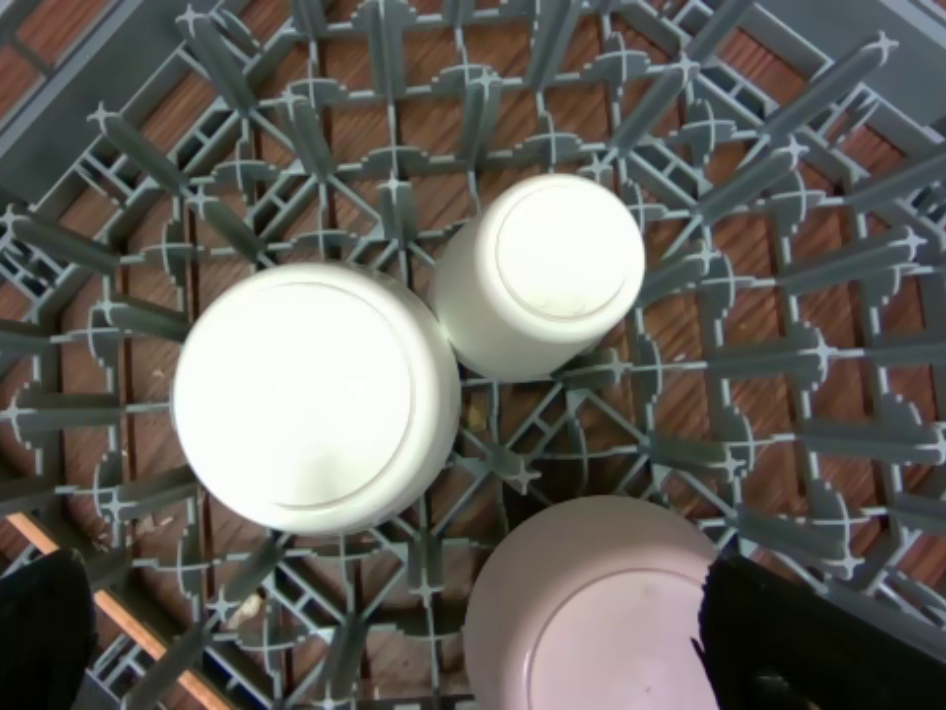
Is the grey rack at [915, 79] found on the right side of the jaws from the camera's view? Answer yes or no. yes
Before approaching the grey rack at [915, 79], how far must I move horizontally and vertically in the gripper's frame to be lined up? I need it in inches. The gripper should go 9.5 in right and 2.5 in up.
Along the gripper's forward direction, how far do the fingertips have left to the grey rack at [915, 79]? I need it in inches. Close to 9.8 in.
